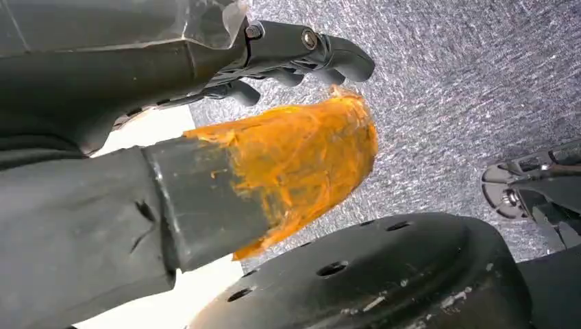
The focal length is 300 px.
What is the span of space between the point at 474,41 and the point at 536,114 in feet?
0.397

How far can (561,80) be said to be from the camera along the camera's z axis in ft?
1.103

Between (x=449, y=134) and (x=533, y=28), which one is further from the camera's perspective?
(x=449, y=134)

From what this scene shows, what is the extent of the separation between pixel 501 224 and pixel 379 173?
0.196 meters

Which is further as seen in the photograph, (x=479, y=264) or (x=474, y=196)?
(x=474, y=196)

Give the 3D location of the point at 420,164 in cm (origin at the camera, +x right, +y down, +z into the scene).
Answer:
(21.0, -0.4, 47.8)

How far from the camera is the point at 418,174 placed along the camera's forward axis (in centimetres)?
48.3

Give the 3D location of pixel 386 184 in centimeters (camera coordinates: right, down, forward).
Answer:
(17.3, 3.1, 53.1)

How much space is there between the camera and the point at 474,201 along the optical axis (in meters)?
0.429

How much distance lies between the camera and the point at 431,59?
1.418ft

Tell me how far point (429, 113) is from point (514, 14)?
0.498 ft

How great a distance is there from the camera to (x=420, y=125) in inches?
18.34

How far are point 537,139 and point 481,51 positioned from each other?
131 millimetres

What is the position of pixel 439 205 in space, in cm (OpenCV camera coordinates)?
(23.7, 6.2, 46.8)

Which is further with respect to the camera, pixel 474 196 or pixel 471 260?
pixel 474 196

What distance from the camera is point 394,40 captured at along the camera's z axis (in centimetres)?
46.6

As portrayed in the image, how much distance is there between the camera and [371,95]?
1.698ft

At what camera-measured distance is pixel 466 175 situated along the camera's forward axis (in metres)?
0.429

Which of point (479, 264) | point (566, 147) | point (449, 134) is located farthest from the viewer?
point (449, 134)

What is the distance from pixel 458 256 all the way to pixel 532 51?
16.18 inches

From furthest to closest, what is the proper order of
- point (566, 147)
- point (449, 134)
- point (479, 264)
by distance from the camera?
point (449, 134)
point (566, 147)
point (479, 264)

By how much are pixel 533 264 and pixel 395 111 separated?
1.310 ft

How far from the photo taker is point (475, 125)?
408 millimetres
